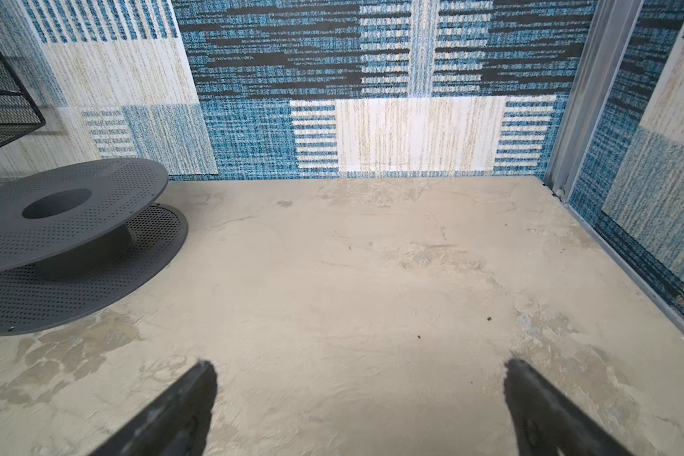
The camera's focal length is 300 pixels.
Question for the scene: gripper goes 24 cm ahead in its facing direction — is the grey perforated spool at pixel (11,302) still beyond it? no
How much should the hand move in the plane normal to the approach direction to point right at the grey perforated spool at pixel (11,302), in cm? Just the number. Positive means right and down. -32.9, 11.1
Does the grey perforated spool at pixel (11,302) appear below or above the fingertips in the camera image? above
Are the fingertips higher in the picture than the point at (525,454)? yes
